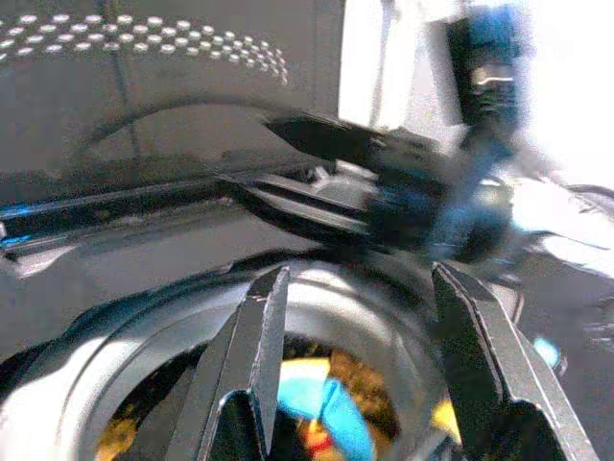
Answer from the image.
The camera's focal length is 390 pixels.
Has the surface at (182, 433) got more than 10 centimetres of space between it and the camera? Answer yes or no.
no
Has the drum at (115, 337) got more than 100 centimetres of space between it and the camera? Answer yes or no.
no
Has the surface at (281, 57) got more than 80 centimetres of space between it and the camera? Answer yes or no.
no
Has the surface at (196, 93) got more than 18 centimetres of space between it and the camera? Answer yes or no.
yes
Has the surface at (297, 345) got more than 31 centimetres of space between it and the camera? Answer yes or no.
yes
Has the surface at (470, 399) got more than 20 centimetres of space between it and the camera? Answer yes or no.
no
